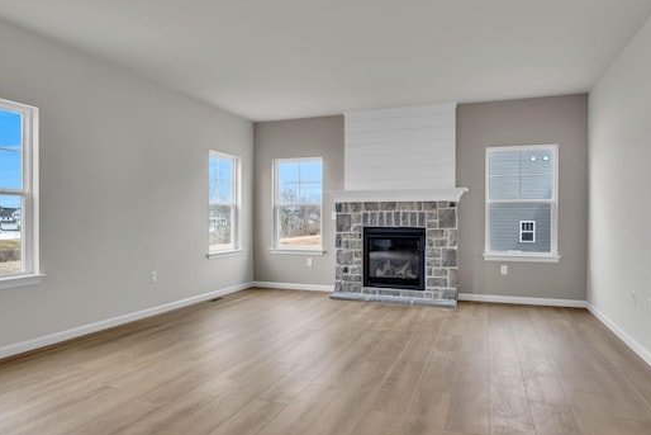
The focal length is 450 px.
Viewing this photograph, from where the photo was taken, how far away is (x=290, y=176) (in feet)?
24.0

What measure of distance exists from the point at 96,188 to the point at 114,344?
154 cm

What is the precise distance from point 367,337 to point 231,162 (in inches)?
148

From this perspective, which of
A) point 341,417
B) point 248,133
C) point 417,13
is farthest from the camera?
point 248,133

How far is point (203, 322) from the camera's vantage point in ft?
16.3

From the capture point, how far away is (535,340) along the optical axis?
435cm

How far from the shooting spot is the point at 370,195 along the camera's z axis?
21.7ft

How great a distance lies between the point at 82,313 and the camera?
4.37 m

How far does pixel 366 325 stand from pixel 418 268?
1832 millimetres

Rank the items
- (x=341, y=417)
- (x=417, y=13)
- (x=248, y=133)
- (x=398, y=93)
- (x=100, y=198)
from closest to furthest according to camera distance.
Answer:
(x=341, y=417), (x=417, y=13), (x=100, y=198), (x=398, y=93), (x=248, y=133)

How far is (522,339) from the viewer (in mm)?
4393

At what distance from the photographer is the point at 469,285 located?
6311 mm

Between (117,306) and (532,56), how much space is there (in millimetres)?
4937

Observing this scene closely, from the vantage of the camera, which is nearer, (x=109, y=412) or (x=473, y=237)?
(x=109, y=412)

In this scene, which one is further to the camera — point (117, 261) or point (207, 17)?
point (117, 261)

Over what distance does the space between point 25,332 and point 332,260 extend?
4.17m

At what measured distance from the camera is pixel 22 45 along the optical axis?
3736 mm

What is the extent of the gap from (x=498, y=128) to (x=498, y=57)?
1856 millimetres

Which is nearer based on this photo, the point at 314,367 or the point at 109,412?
the point at 109,412

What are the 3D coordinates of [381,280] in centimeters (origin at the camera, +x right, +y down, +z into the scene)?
(83, 93, 669)

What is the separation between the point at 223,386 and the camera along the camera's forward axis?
10.3ft

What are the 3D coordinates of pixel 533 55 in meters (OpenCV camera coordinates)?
(2.03, -1.58, 4.38)

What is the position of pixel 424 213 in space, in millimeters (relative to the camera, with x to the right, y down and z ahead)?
(1403, -58, 6392)
